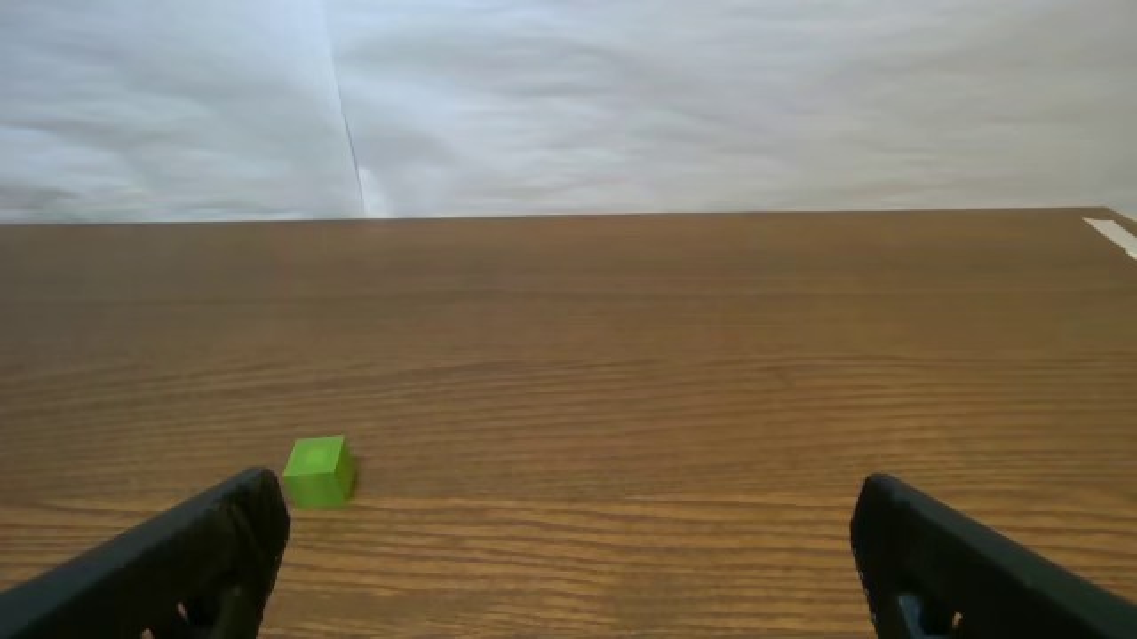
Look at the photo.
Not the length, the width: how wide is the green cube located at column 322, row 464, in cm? about 3.5 cm
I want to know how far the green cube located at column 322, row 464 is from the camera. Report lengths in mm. about 299 mm
